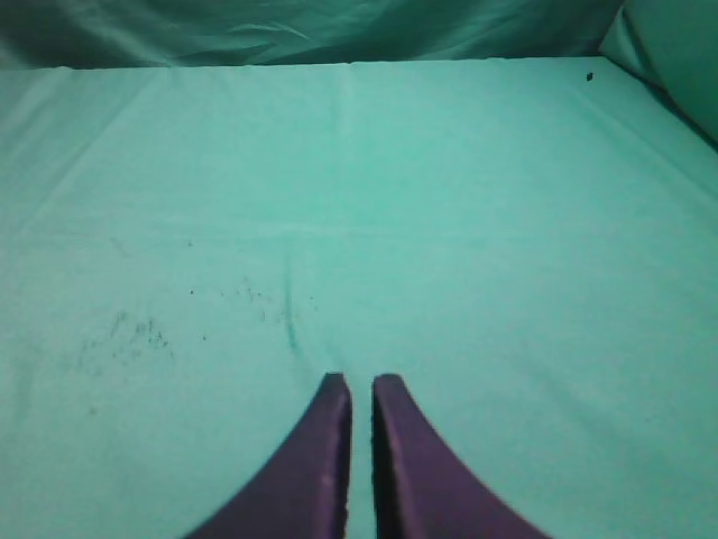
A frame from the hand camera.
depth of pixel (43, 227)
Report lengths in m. About 0.416 metres.
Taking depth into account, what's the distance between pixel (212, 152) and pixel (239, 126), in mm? About 53 millimetres.
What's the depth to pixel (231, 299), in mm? About 344 millimetres.
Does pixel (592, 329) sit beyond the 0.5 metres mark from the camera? No.
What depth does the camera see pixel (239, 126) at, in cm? About 53.8 centimetres.
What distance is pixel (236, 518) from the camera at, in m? About 0.066 metres.
